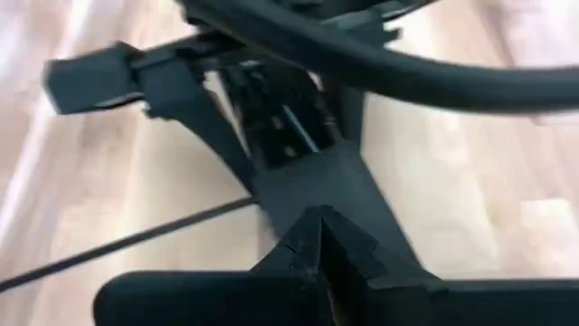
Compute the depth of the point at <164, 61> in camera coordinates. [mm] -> It's roughly 137 millimetres from the lens.
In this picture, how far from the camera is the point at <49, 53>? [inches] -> Estimated at 10.0 inches.
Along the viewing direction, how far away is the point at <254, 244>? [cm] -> I'd estimate 17.2 centimetres.
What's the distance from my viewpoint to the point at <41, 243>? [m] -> Depth: 0.187 metres.
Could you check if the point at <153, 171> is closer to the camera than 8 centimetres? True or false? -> False.
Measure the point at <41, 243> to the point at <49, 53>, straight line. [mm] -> I'd say 171 millimetres.
